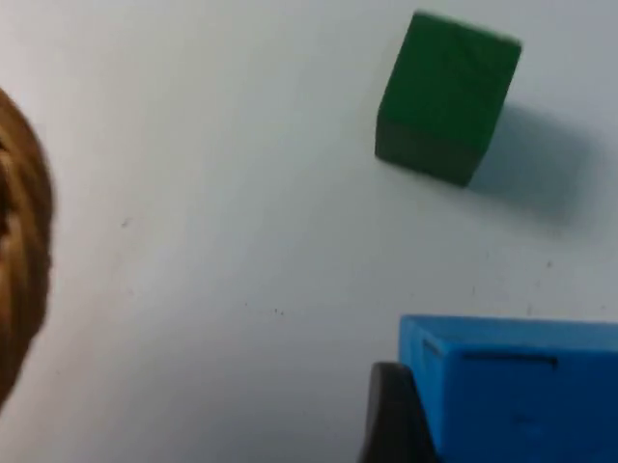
Euclidean distance the blue cube seen at (x=517, y=391) to the green cube seen at (x=446, y=95) (meters):
0.180
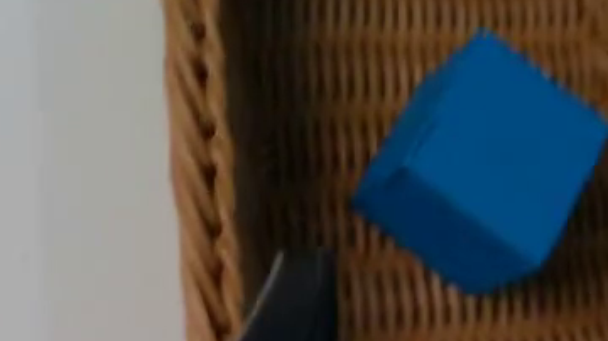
Euclidean distance the basket seen at (x=208, y=107) to the blue cube seen at (x=485, y=161) (meters):
0.082
